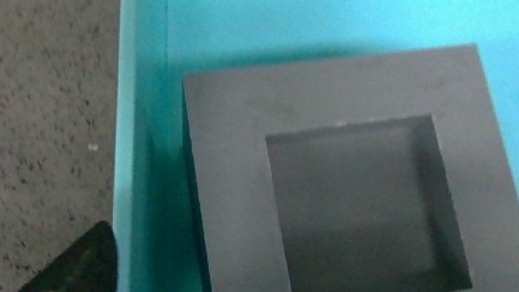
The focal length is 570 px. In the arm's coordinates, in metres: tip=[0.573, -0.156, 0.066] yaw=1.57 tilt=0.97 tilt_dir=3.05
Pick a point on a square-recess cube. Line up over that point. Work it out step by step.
Square-recess cube: pixel (364, 239)
Going straight down, the gripper lands at: (279, 282)
Offset right in the picture ~ 0.026 m
Offset up in the picture ~ 0.015 m
Picture right, in the arm's axes = (cos(yaw), sin(yaw)) = (cos(1.57), sin(1.57)) = (0.001, 1.000)
Picture up, in the arm's axes = (-sin(yaw), cos(yaw)) = (-1.000, 0.001)
Move = offset right * picture right + offset up * picture up = 0.026 * (0.001, 1.000) + 0.015 * (-1.000, 0.001) = (-0.015, 0.026) m
Goal = tip + move = (0.573, -0.156) + (-0.015, 0.026) = (0.558, -0.130) m
Length of the move = sqrt((-0.015)**2 + 0.026**2) = 0.030 m
Lined up already (within 0.02 m)? 0.030 >= 0.02, so no
